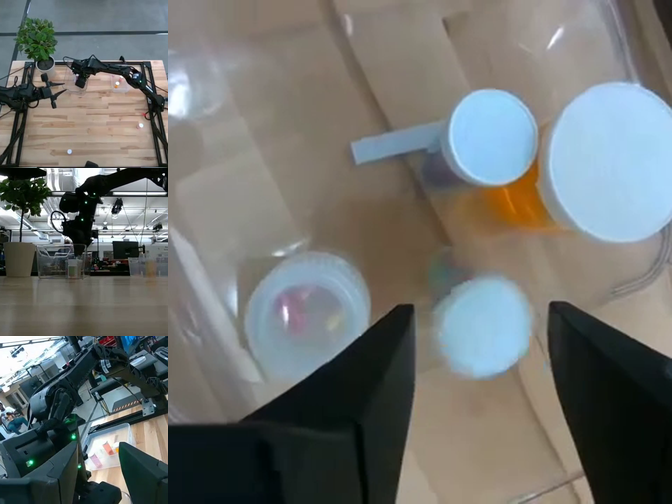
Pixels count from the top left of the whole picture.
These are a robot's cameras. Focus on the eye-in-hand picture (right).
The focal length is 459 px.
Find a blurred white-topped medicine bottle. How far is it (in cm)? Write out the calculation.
Location: (483, 326)
Endpoints: (433, 316), (531, 311)
Apparent span = sqrt((531 - 433)**2 + (316 - 311)**2) = 98 px
True span ~ 2.6 cm
Distance = focal length * true span / apparent span = 459 * 2.6 / 98 = 12.2 cm
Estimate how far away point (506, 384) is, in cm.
19.6
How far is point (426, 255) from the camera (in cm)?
18.7
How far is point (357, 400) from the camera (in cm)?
6.2
